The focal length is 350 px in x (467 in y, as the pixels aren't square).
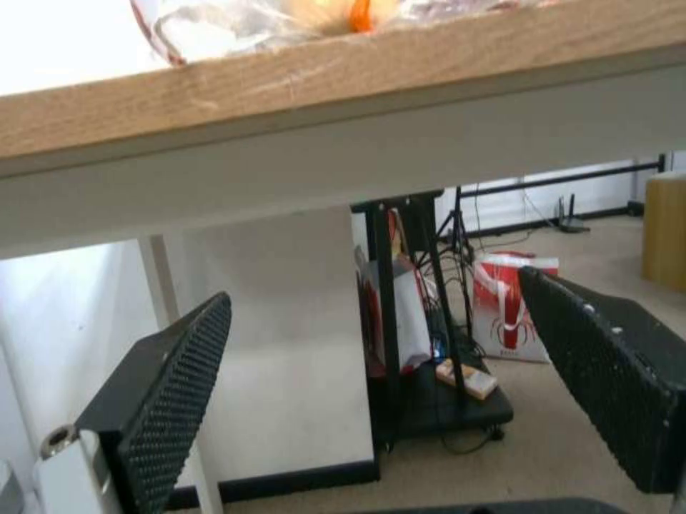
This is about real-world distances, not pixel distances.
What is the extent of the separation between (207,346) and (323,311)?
786 millimetres

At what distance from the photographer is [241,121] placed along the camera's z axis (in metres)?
0.163

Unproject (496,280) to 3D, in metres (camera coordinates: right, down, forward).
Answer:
(0.581, 0.042, 1.352)

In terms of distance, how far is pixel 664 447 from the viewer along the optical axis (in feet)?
0.209

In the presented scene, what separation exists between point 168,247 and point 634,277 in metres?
2.279

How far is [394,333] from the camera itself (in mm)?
1037

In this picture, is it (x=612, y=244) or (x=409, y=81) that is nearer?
(x=409, y=81)

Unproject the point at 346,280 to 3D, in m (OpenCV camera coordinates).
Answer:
(0.000, 0.029, 0.876)

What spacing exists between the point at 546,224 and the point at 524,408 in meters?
2.274

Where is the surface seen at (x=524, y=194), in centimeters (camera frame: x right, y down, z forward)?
(151.7, -45.9, 297.0)

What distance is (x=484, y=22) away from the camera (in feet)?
0.491

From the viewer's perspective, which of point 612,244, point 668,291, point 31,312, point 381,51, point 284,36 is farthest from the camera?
point 612,244

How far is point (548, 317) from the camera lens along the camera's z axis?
0.103 m

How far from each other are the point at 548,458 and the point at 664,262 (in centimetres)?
136.3

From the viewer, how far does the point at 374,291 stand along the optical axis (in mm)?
1172

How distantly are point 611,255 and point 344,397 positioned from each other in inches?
84.98

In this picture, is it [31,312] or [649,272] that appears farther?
[649,272]

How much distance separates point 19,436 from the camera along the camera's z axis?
35.49 inches

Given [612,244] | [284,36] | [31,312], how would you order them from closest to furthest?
[284,36]
[31,312]
[612,244]

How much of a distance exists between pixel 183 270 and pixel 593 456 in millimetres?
1154

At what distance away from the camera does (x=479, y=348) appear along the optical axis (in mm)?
1412

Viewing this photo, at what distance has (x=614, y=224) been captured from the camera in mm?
2811
